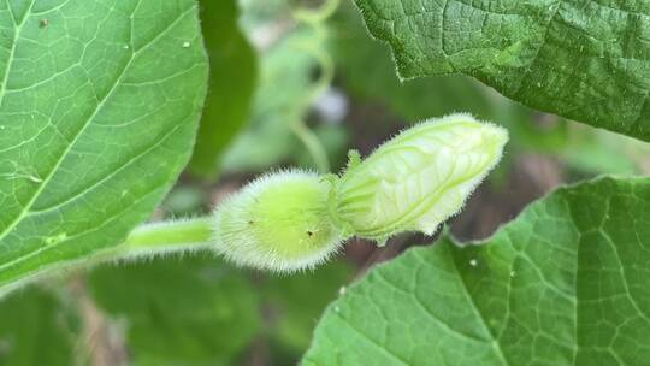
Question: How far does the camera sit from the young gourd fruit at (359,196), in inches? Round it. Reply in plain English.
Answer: Around 11 in.

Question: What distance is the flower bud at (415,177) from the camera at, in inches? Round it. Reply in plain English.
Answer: Approximately 11 in.

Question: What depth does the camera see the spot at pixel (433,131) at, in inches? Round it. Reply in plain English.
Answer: 11 in, roughly.

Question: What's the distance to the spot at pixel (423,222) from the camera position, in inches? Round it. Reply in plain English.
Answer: Roughly 11 in.

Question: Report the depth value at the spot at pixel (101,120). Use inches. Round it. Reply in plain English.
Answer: Depth: 12 in.

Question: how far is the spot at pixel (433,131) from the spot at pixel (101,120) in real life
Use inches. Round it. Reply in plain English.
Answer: About 3 in.

